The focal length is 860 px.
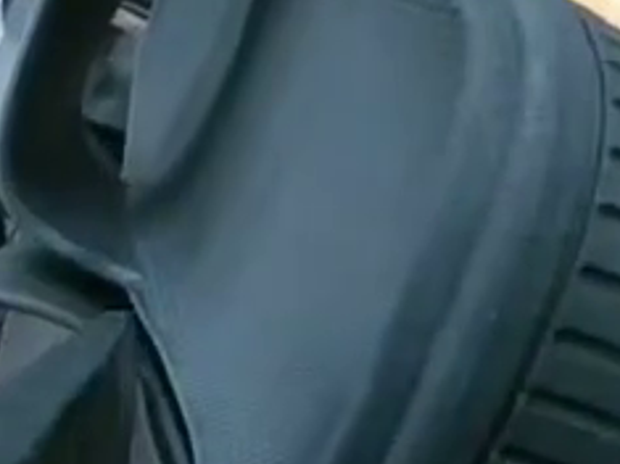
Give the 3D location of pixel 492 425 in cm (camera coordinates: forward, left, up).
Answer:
(7.9, -1.6, -1.7)

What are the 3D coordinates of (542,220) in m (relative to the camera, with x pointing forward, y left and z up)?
(0.078, -0.021, 0.001)

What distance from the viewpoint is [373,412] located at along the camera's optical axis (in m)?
0.08

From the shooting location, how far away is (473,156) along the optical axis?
0.08 metres

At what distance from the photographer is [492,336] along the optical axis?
77 millimetres

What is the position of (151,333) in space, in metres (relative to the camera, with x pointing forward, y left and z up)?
(0.121, 0.023, -0.014)

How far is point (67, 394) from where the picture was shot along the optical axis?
7.8cm

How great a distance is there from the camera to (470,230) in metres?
0.08

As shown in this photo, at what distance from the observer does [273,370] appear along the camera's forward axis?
0.319ft

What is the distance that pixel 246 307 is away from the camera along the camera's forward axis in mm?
105

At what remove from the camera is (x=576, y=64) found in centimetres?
8.4

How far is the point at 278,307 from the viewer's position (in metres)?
0.10

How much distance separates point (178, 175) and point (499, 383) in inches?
2.71

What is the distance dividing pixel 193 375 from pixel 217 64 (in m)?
0.05
